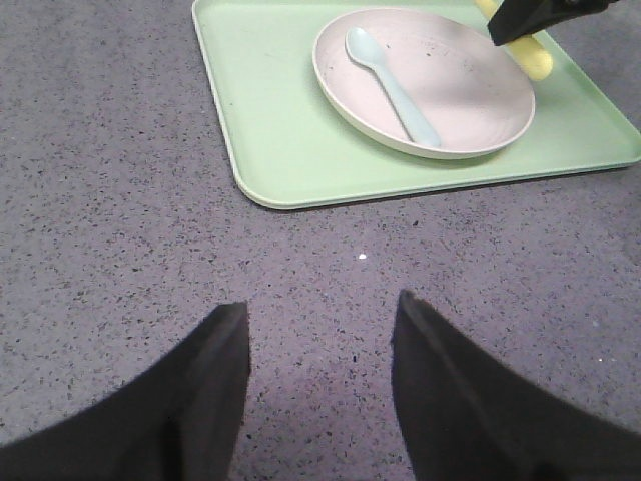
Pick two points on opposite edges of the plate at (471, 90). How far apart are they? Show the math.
Actual size ~ 19.3 cm
Edge pixels: (314, 43), (528, 124)
Size in the image = sqrt((528 - 314)**2 + (124 - 43)**2) = 229 px
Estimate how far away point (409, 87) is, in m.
0.449
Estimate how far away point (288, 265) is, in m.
0.320
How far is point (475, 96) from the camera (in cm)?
45.9
